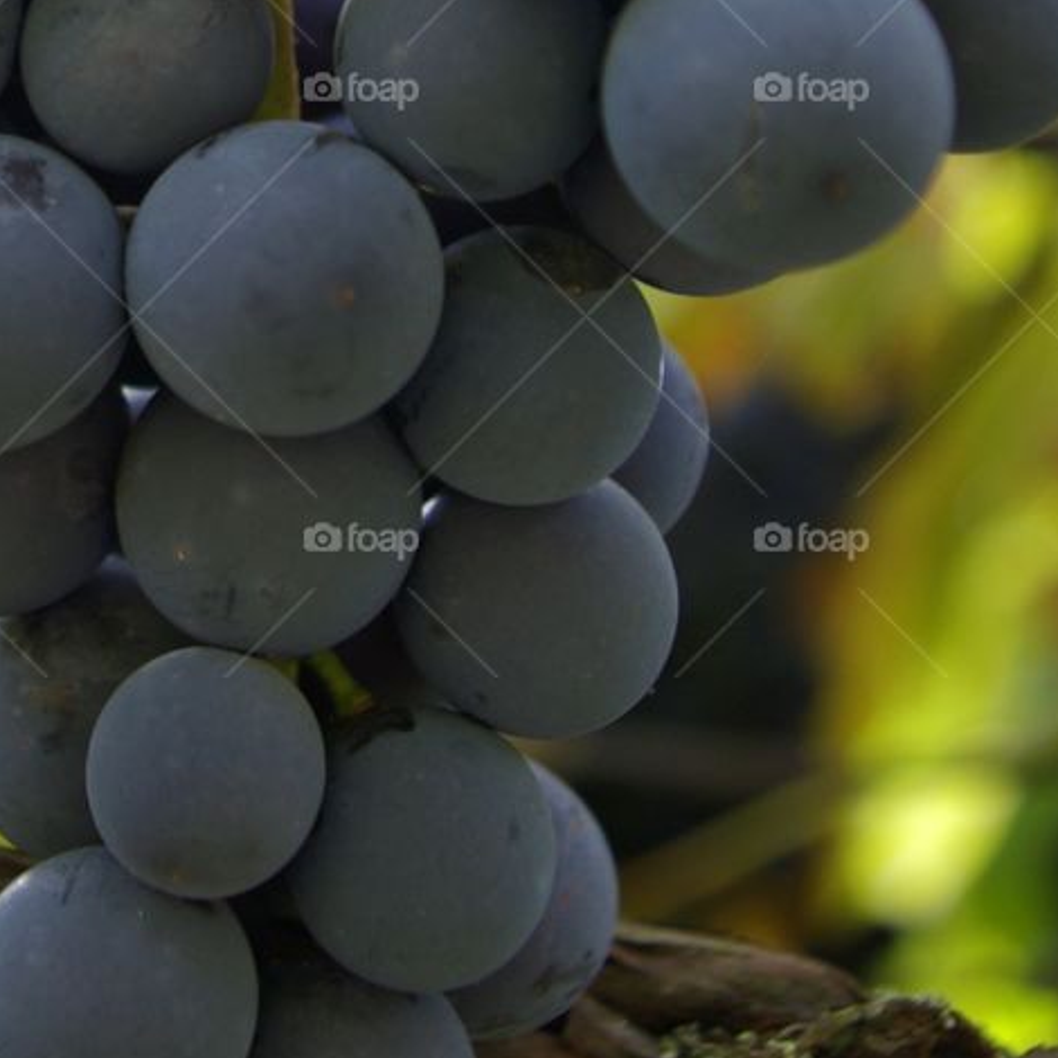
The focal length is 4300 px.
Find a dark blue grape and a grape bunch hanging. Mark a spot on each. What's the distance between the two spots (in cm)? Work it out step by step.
Dark blue grape: pixel (775, 100), depth ≈ 21.5 cm
Grape bunch hanging: pixel (214, 262), depth ≈ 22.5 cm
Offset across the image ≈ 2.9 cm
Depth offset = 22.5 − 21.5 = 1.0 cm
Distance = √(offset across the image² + depth offset²) = √(2.9² + 1.0²) = 3.1 cm
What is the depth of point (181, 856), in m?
0.23
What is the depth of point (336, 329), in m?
0.22
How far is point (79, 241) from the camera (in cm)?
23.2
